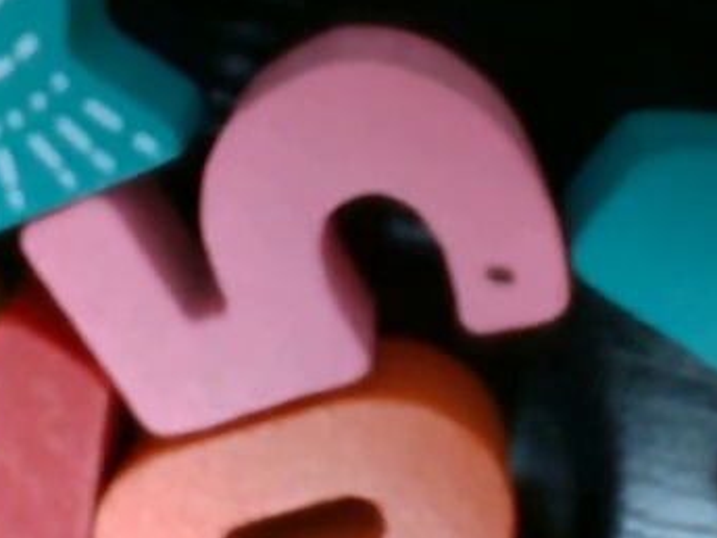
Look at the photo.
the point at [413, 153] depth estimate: 9 cm.
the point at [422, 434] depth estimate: 10 cm.
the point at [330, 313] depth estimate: 10 cm.
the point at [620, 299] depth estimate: 10 cm.
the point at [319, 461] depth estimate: 11 cm.
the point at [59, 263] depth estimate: 10 cm.
